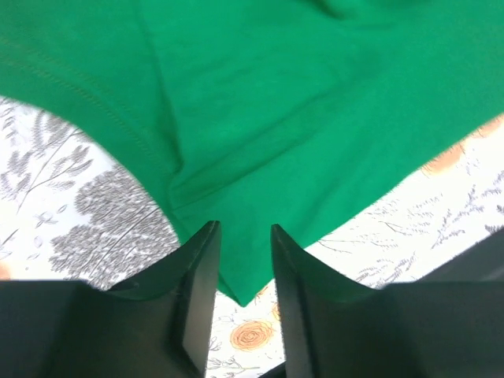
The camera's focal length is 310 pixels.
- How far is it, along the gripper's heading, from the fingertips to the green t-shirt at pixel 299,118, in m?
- 0.071 m
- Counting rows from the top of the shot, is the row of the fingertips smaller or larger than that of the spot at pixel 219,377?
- smaller
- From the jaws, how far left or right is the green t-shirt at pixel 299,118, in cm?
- right: 3.3 cm
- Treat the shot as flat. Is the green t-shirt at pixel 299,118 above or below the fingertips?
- above
